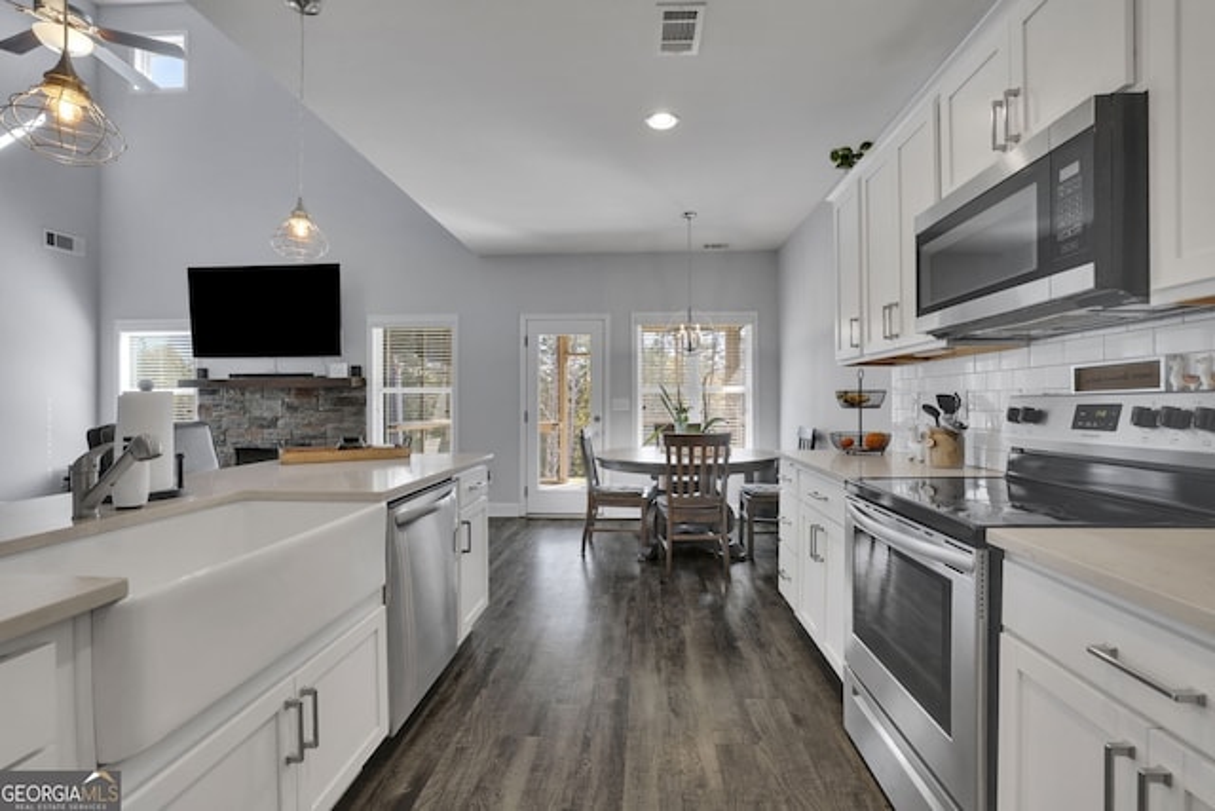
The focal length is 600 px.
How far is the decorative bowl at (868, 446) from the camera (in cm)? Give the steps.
Opposite edges: (831, 442), (890, 442)
Physical span ≈ 28.9 cm
Span in the image = 890 - 831 = 59 px
Distance = focal length · physical span / span in the image = 600 · 28.9 / 59 = 293.9 cm
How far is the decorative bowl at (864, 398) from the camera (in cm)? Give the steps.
Opposite edges: (835, 398), (886, 397)
Physical span ≈ 25.5 cm
Span in the image = √((886 - 835)² + (398 - 397)²) = 51 px
Distance = focal length · physical span / span in the image = 600 · 25.5 / 51 = 300.0 cm
